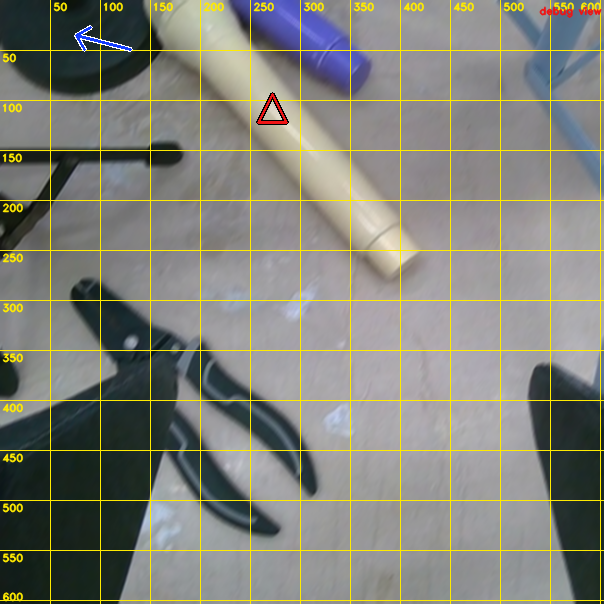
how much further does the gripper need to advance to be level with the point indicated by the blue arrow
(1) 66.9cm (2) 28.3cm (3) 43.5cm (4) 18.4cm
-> (2) 28.3cm
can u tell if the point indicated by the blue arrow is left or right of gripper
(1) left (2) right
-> (1) left
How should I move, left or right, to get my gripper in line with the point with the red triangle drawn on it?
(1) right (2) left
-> (2) left
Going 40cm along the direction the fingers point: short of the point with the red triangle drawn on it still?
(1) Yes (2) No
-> (2) No
